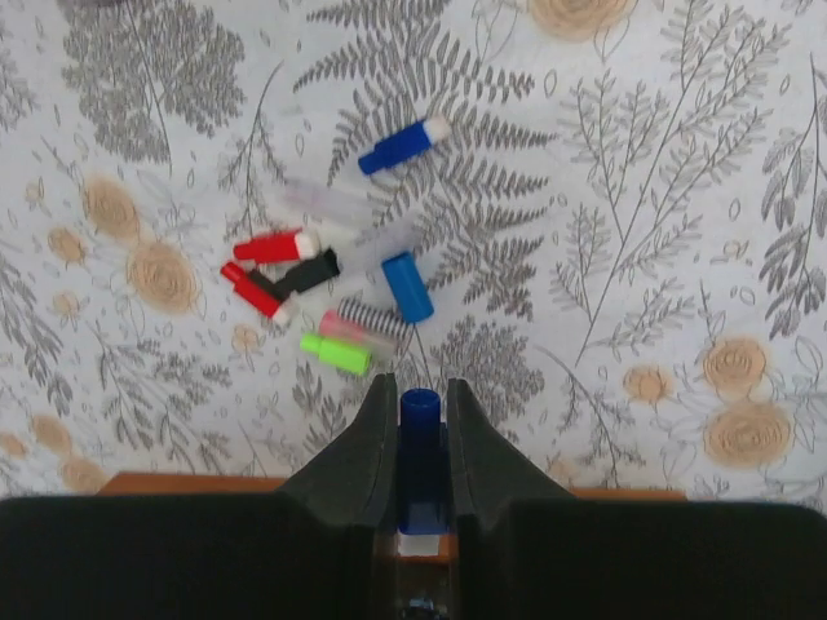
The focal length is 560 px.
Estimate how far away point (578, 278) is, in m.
0.247
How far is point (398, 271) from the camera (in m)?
0.248
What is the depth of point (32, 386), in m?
0.342
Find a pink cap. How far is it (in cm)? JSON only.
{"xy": [336, 328], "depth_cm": 27.2}
